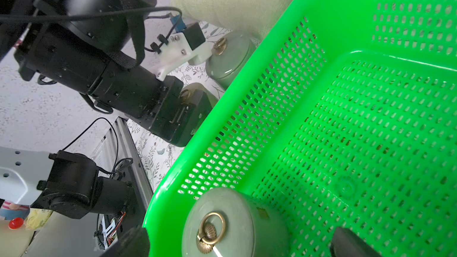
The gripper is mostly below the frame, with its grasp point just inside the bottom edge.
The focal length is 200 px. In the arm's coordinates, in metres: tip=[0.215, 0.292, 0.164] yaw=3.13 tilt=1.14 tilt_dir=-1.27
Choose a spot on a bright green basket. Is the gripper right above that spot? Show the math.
Bright green basket: at (365, 125)
Going straight down, the gripper lands at: (323, 255)
Offset right in the image ≈ 0.073 m
Offset up in the image ≈ 0.117 m
Image right, in the arm's axes = (cos(yaw), sin(yaw)) = (cos(3.13), sin(3.13)) = (-1.000, 0.012)
Image up, in the arm's axes = (-sin(yaw), cos(yaw)) = (-0.012, -1.000)
Move = offset right × image right + offset up × image up = 0.073 × (-1.000, 0.012) + 0.117 × (-0.012, -1.000) = (-0.074, -0.116) m
Goal = tip + move = (0.215, 0.292) + (-0.074, -0.116) = (0.141, 0.176) m
Length of the move = √((-0.074)² + (-0.116)²) = 0.138 m
Lined up (within 0.02 m)? 0.138 ≥ 0.02, so no
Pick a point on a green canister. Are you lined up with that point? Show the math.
Green canister: at (235, 233)
Going straight down, the gripper lands at: (323, 255)
Offset right in the image ≈ -0.043 m
Offset up in the image ≈ 0.012 m
Image right, in the arm's axes = (cos(yaw), sin(yaw)) = (cos(3.13), sin(3.13)) = (-1.000, 0.012)
Image up, in the arm's axes = (-sin(yaw), cos(yaw)) = (-0.012, -1.000)
Move = offset right × image right + offset up × image up = -0.043 × (-1.000, 0.012) + 0.012 × (-0.012, -1.000) = (0.043, -0.013) m
Goal = tip + move = (0.215, 0.292) + (0.043, -0.013) = (0.258, 0.279) m
Length of the move = √(0.043² + (-0.013)²) = 0.045 m
Lined up (within 0.02 m)? 0.045 ≥ 0.02, so no
